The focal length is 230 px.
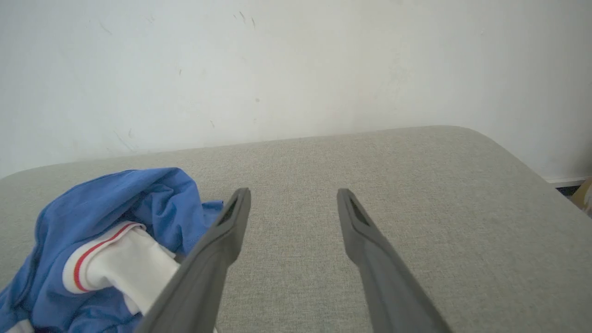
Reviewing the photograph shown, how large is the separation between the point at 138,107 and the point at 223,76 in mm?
231

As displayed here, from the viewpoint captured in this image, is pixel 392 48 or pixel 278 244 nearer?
pixel 278 244

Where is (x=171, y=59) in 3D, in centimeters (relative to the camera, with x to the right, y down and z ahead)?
(-25.2, -21.9, 46.7)

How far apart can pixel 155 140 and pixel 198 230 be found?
470mm

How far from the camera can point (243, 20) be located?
16.48 inches

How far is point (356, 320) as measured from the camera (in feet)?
0.574

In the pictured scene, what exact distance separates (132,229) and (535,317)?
34.4cm

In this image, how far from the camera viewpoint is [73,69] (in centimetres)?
48.2

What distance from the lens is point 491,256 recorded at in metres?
0.205

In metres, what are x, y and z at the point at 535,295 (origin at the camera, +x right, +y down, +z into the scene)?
(0.199, 0.107, 0.174)

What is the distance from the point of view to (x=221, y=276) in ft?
0.254

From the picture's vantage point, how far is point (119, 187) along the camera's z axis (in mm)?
216

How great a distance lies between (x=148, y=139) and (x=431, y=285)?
0.664m

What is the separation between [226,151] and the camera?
43.1 centimetres

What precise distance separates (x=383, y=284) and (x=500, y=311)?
18.6cm

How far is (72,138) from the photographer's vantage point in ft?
1.957

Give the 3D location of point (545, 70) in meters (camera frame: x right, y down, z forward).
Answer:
(0.518, -0.194, 0.436)

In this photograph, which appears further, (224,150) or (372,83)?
(372,83)

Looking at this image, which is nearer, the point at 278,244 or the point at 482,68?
the point at 278,244

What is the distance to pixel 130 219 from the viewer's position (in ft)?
0.741

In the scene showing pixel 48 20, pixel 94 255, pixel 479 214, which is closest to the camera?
pixel 94 255

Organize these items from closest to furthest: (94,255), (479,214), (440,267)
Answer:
(94,255)
(440,267)
(479,214)

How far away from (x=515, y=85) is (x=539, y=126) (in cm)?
15.4
